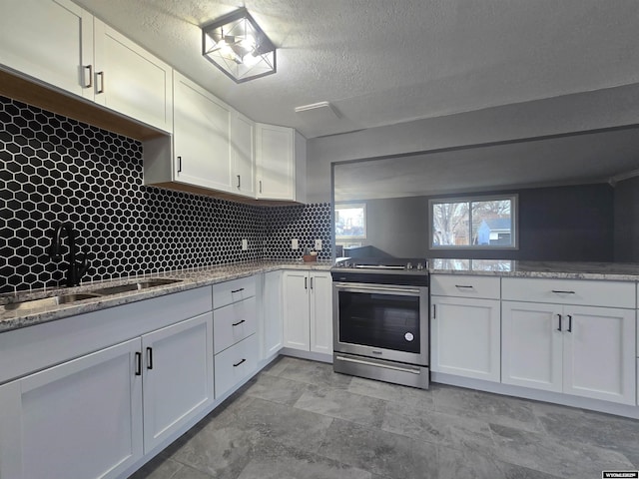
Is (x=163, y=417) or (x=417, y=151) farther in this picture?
(x=417, y=151)

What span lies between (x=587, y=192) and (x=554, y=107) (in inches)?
149

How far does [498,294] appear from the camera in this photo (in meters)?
1.88

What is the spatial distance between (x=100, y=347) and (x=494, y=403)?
2.38 meters

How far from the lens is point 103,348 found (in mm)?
1086

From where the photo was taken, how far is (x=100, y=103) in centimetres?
130

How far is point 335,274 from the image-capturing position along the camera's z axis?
227 centimetres

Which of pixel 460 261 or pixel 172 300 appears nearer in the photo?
pixel 172 300

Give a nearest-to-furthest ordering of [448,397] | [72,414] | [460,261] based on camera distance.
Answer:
1. [72,414]
2. [448,397]
3. [460,261]

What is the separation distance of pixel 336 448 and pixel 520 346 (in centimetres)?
144

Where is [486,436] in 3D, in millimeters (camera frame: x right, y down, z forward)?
(971, 1144, 1505)

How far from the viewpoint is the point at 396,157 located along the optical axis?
2.67m

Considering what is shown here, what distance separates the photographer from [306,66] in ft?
5.53

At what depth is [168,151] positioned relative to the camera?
1713mm

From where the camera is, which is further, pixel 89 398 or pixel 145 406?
pixel 145 406

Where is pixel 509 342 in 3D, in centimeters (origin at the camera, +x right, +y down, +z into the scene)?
(136, 74, 186)

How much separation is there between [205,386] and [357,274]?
1.33 meters

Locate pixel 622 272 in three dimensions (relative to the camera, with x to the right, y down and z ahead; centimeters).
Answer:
(194, 21, 166)

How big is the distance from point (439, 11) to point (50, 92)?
74.3 inches

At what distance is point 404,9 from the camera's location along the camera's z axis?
49.9 inches

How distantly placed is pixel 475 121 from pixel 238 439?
303 cm

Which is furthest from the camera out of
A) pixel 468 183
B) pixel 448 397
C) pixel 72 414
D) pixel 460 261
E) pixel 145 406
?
pixel 468 183

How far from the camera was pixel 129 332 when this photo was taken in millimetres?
1188
